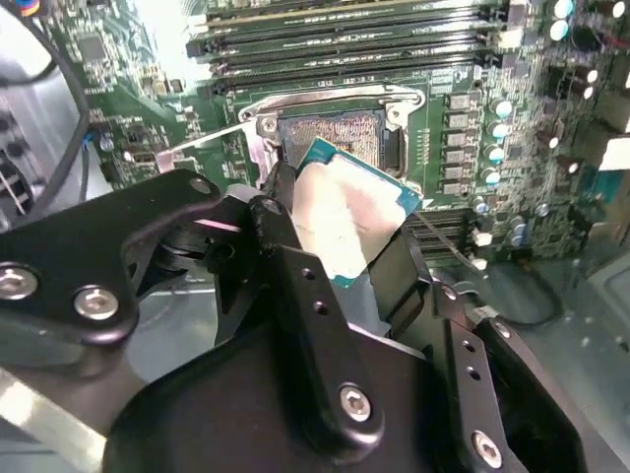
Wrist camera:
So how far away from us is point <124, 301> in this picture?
It's about 2.5 inches away.
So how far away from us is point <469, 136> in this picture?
It's about 8.8 inches away.
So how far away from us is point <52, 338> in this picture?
It's about 2.1 inches away.
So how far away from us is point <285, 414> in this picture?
It's about 2.5 inches away.
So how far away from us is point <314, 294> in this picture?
It's about 3.2 inches away.
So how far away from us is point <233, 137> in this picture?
It's about 9.0 inches away.
